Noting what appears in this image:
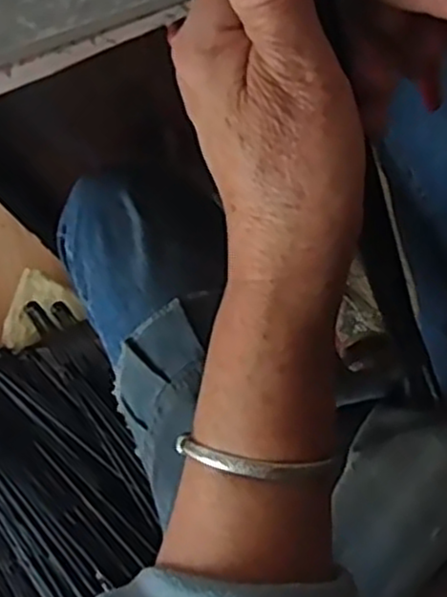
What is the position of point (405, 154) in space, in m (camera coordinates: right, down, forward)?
(0.143, -0.114, 0.565)

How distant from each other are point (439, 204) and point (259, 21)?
377 mm

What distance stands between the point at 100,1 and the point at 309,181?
0.169m

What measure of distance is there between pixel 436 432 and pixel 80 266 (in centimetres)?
27.7

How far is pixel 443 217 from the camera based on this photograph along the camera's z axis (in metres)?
0.557

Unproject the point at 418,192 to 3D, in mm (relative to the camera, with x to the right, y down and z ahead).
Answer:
(155, -85, 573)

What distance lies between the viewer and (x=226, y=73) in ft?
0.730

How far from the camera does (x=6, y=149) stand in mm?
598

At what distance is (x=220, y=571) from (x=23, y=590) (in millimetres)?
781

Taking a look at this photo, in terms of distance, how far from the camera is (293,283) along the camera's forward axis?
0.766 ft

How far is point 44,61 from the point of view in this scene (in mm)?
339

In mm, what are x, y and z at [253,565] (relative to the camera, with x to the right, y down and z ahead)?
(10, 83, 241)

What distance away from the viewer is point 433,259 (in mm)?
601

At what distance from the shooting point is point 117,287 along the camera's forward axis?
0.516 meters

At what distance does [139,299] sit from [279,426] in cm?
27.8

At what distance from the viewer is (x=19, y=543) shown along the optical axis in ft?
3.105

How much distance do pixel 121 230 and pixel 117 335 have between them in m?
0.075

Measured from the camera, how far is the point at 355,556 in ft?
1.238
